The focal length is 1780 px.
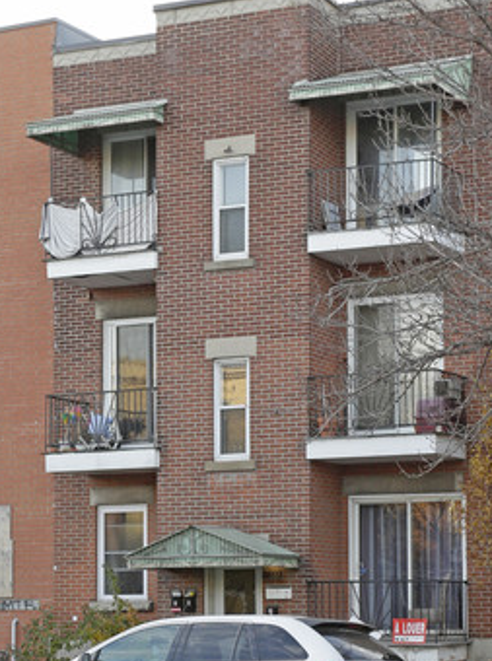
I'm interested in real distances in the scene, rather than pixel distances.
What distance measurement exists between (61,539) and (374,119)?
828 cm

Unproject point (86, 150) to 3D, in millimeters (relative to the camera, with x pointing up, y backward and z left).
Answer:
(2888, -28789, 2554)

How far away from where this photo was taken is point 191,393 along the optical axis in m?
26.9

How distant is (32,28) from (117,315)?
5059 millimetres

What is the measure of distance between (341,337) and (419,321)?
8.68 metres

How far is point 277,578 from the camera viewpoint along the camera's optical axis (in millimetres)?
26001

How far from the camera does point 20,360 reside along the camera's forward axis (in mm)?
29275

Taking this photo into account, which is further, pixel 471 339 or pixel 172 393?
pixel 172 393

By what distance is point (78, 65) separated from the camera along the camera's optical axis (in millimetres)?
29192

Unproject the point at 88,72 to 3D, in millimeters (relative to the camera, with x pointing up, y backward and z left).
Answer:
(4177, -29072, 2547)

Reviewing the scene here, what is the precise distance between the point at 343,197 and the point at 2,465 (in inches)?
287

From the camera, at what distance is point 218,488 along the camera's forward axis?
26.6 metres

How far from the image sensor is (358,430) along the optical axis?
25.8 meters

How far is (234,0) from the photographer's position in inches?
1069

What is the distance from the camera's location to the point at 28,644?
2456 centimetres

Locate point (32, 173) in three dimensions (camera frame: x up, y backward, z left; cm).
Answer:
(256, -2938, 349)

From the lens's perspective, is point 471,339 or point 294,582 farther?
point 294,582

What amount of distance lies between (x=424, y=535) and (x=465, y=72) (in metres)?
7.01

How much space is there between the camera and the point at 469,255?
18.1 m

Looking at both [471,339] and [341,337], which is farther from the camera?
[341,337]

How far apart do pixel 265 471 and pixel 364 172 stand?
15.4 ft
